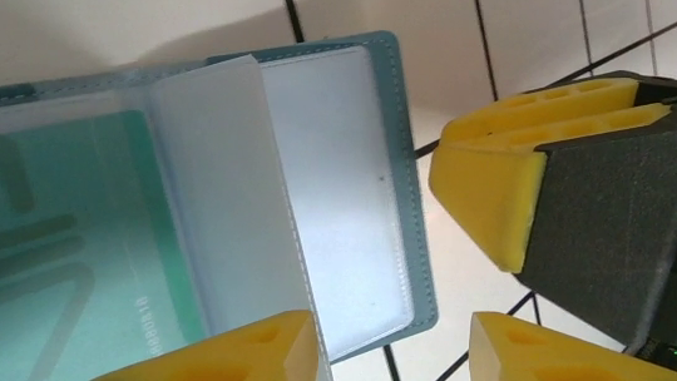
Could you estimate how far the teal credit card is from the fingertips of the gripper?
I estimate 7.7 centimeters.
